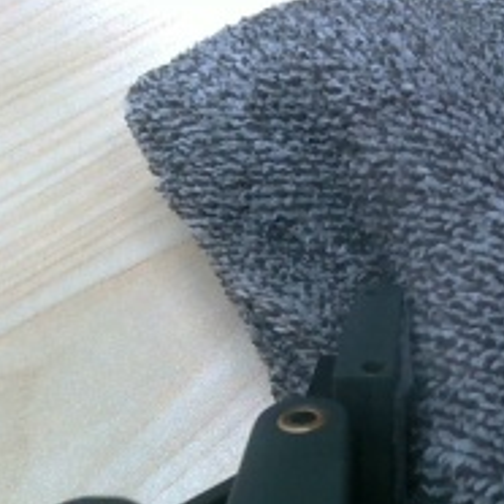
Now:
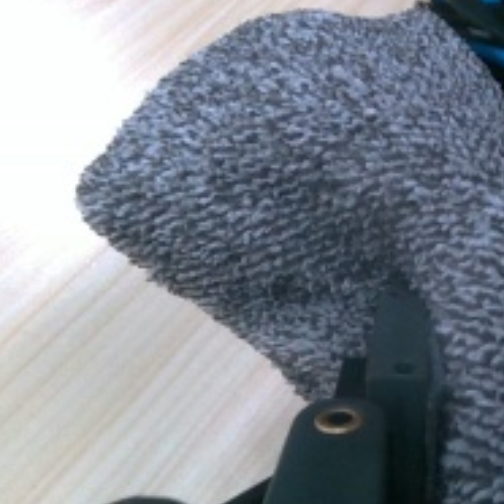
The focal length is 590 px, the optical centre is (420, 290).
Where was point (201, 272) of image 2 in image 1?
moved
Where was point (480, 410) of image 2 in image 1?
moved
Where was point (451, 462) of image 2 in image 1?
moved
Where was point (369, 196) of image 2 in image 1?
moved
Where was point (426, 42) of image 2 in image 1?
moved
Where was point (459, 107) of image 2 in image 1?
moved
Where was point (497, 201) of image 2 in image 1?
moved
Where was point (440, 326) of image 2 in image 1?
moved
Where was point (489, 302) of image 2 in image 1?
moved
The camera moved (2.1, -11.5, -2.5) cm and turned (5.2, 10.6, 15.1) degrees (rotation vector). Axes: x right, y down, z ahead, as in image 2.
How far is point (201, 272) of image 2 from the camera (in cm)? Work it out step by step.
Same point in image 1: it moved, so can't triangulate
Depth by eye ≈ 10.4 cm
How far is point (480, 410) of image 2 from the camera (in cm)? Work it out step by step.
Same point in image 1: it moved, so can't triangulate
Depth by eye ≈ 8.0 cm
